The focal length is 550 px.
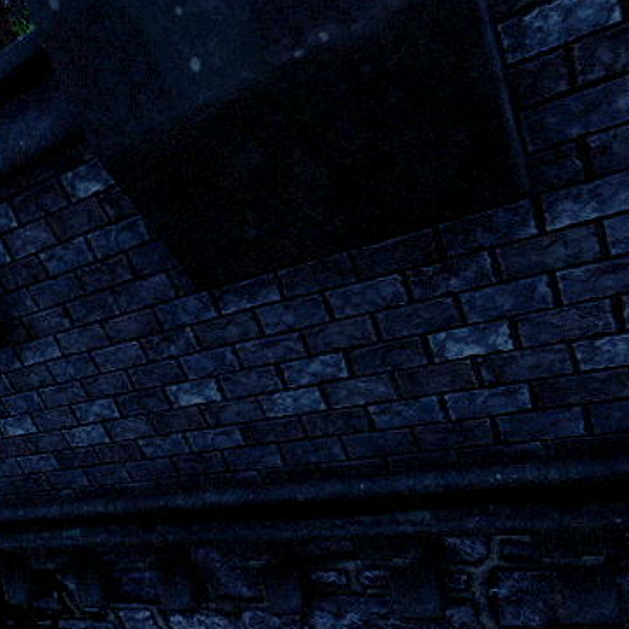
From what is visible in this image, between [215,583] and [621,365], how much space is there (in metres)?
3.58

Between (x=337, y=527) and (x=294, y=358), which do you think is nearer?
(x=294, y=358)

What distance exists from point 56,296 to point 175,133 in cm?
160

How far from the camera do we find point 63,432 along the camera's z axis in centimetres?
349

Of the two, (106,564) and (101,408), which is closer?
(101,408)

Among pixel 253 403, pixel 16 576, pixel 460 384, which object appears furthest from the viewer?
pixel 16 576

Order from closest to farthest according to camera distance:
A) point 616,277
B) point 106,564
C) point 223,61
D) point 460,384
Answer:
point 223,61 → point 616,277 → point 460,384 → point 106,564

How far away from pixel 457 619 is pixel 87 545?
2.69 m

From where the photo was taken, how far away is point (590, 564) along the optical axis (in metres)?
2.73

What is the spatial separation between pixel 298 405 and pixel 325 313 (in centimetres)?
55

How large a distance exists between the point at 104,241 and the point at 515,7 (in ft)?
6.74

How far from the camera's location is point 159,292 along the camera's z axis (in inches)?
110

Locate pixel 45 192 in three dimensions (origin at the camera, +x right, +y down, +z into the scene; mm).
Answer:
(-1359, -609, 2797)

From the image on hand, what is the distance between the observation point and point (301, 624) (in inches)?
167

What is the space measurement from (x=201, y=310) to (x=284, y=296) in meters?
0.47

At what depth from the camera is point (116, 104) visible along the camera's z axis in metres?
1.89

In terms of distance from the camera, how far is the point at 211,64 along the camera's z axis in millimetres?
1736

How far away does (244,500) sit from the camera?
10.2 ft

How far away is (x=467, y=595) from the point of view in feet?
11.7

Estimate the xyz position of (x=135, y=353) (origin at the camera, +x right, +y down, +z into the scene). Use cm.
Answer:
(-99, 22, 302)

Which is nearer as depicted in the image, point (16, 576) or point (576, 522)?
point (576, 522)

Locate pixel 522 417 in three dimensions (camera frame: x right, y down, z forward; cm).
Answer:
(91, 45, 241)

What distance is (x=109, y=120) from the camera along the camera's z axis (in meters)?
1.92
